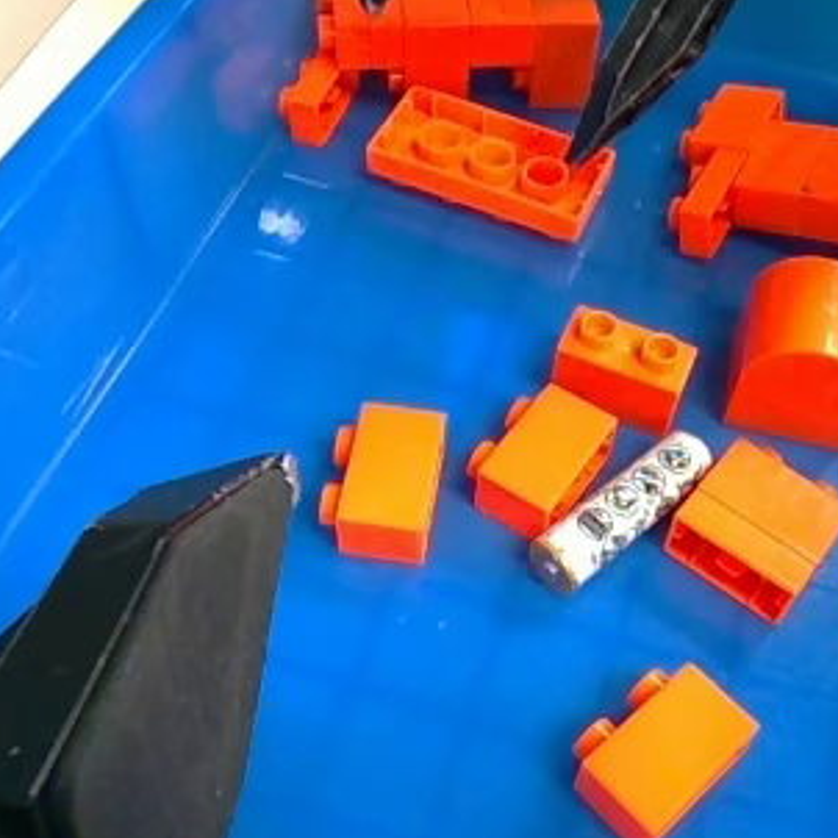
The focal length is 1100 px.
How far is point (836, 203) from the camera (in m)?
0.27
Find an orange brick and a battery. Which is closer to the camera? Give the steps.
Orange brick: pixel (647, 767), depth ≈ 19.4 cm
Battery: pixel (647, 489), depth ≈ 22.9 cm
Comparison: 19.4 < 22.9
Answer: orange brick
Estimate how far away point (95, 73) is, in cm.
22.1
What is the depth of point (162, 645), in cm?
7.2
